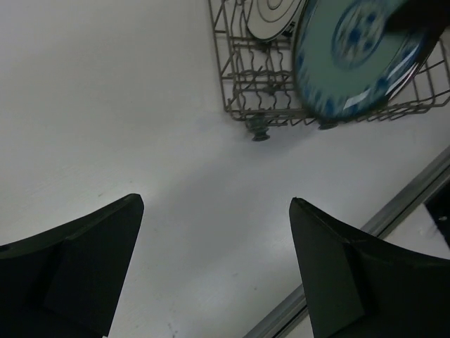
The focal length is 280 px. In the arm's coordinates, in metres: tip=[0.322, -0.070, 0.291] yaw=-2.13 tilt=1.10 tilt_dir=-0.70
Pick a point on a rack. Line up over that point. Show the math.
Rack: at (242, 98)
Where the gripper would land: (171, 217)
Gap right in the image ≈ 0.110 m
Gap up in the image ≈ 0.203 m
Image right, in the arm's axes = (cos(yaw), sin(yaw)) = (cos(-2.13), sin(-2.13)) = (-0.531, -0.848)
Image up, in the arm's axes = (-sin(yaw), cos(yaw)) = (0.848, -0.531)
Move = gap right × image right + gap up × image up = 0.110 × (-0.531, -0.848) + 0.203 × (0.848, -0.531) = (0.114, -0.201) m
New position = tip + move = (0.322, -0.070) + (0.114, -0.201) = (0.436, -0.271) m
Distance to move = √(0.114² + (-0.201)²) = 0.231 m
Lined up to begin with (within 0.02 m)? 0.231 ≥ 0.02, so no
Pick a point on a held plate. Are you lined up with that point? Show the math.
Held plate: at (355, 59)
Where the gripper would land: (171, 217)
Gap right in the image ≈ 0.144 m
Gap up in the image ≈ 0.142 m
Image right, in the arm's axes = (cos(yaw), sin(yaw)) = (cos(-2.13), sin(-2.13)) = (-0.531, -0.848)
Image up, in the arm's axes = (-sin(yaw), cos(yaw)) = (0.848, -0.531)
Move = gap right × image right + gap up × image up = 0.144 × (-0.531, -0.848) + 0.142 × (0.848, -0.531) = (0.044, -0.198) m
New position = tip + move = (0.322, -0.070) + (0.044, -0.198) = (0.366, -0.268) m
Distance to move = √(0.044² + (-0.198)²) = 0.203 m
Lined up (within 0.02 m)? 0.203 ≥ 0.02, so no
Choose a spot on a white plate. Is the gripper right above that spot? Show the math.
White plate: at (271, 17)
Where the gripper would land: (171, 217)
Gap right in the image ≈ 0.145 m
Gap up in the image ≈ 0.337 m
Image right, in the arm's axes = (cos(yaw), sin(yaw)) = (cos(-2.13), sin(-2.13)) = (-0.531, -0.848)
Image up, in the arm's axes = (-sin(yaw), cos(yaw)) = (0.848, -0.531)
Move = gap right × image right + gap up × image up = 0.145 × (-0.531, -0.848) + 0.337 × (0.848, -0.531) = (0.209, -0.302) m
New position = tip + move = (0.322, -0.070) + (0.209, -0.302) = (0.531, -0.372) m
Distance to move = √(0.209² + (-0.302)²) = 0.367 m
Lined up (within 0.02 m)? 0.367 ≥ 0.02, so no
